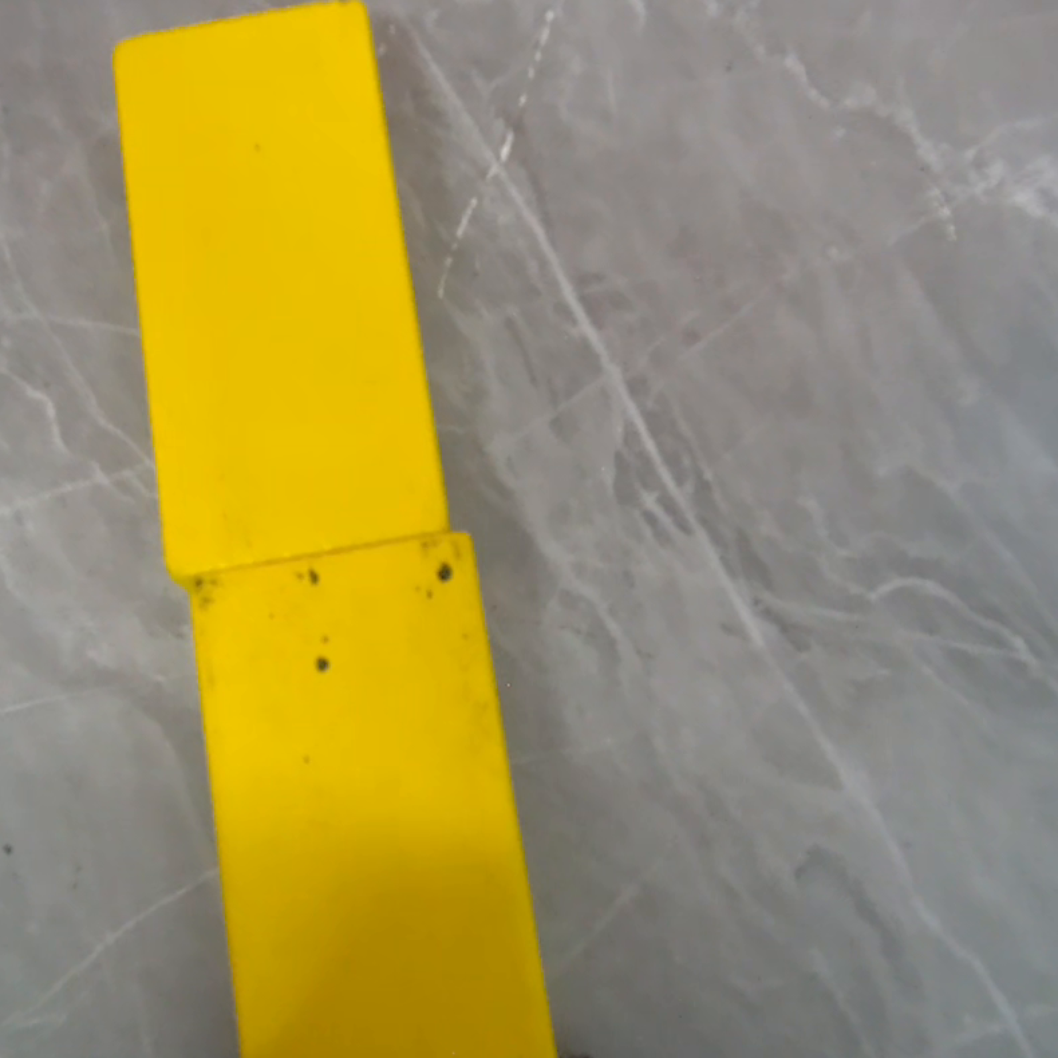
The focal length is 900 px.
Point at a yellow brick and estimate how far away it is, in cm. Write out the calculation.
Location: (383, 947)
Endpoints: (227, 908), (524, 866)
Apparent size = sqrt((524 - 227)^2 + (908 - 866)^2) = 300 px
Actual size: about 3.0 cm
Distance from the camera = focal length * actual size / apparent size = 900 * 3.0 / 300 = 9.0 cm
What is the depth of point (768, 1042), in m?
0.10
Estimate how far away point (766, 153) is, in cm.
11.8
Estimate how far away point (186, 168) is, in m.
0.10
